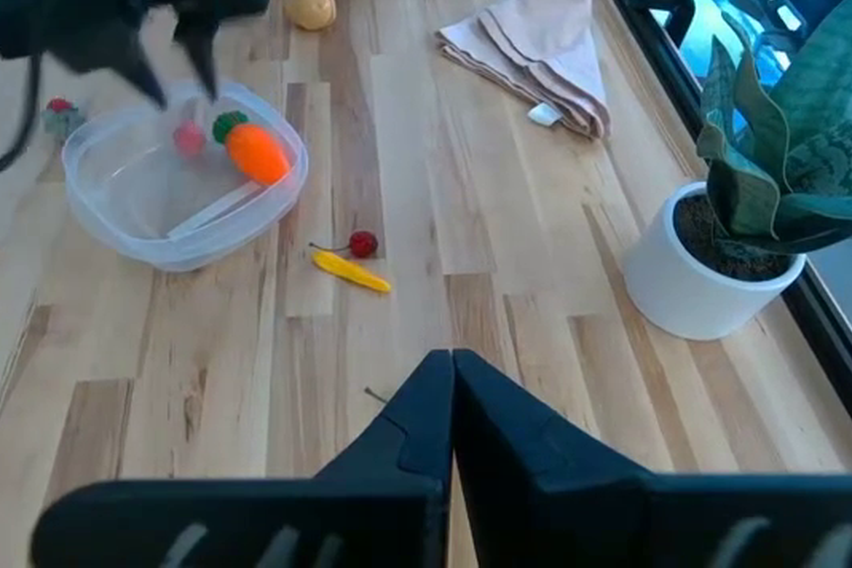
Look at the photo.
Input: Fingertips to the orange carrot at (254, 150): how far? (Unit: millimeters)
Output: 353
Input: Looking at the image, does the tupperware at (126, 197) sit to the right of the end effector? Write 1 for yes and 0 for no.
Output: 0
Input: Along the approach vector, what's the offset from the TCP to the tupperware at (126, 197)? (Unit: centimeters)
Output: 33.2
